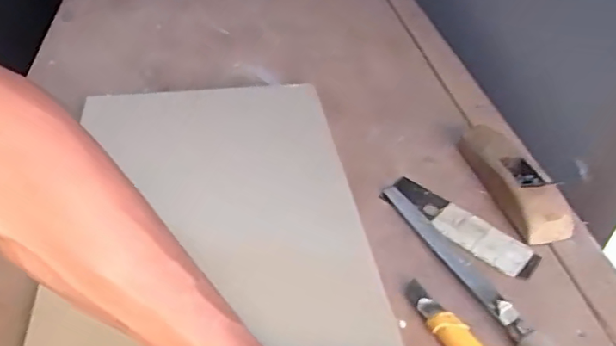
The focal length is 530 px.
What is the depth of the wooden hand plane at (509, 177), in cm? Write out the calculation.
Edge pixels: (473, 125), (562, 240)
Physical size parallel to the image plane ~ 17.1 cm
Size in the image = sqrt((562 - 473)**2 + (240 - 125)**2) = 145 px
Distance = focal length * physical size / size in the image = 530 * 17.1 / 145 = 62.5 cm
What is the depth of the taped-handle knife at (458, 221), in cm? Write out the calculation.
Edge pixels: (393, 186), (535, 269)
Physical size parallel to the image plane ~ 18.3 cm
Size in the image = sqrt((535 - 393)**2 + (269 - 186)**2) = 164 px
Distance = focal length * physical size / size in the image = 530 * 18.3 / 164 = 59.1 cm
